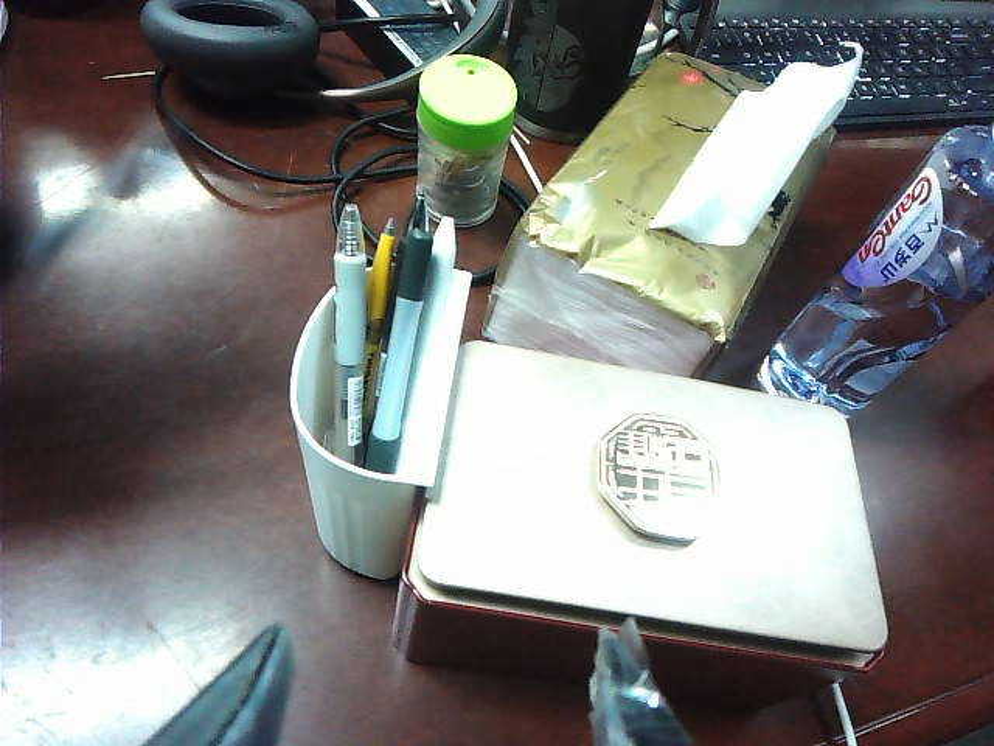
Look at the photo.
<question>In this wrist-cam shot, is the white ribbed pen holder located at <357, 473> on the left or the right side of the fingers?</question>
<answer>left</answer>
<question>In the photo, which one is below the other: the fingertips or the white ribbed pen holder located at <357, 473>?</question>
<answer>the fingertips</answer>
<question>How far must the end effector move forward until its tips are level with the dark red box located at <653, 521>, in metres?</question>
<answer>0.107 m</answer>
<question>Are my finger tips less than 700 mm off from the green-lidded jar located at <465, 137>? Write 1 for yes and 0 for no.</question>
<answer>1</answer>
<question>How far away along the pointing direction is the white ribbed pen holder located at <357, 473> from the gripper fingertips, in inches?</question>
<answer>4.1 in</answer>
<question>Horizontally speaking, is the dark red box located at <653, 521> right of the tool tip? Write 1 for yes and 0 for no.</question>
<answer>1</answer>
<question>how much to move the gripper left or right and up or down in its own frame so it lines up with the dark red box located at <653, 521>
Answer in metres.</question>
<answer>0.054 m right; 0.078 m down</answer>
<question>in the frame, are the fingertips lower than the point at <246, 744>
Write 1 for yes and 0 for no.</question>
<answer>0</answer>
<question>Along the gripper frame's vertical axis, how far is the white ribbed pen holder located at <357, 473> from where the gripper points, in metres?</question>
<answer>0.057 m down</answer>
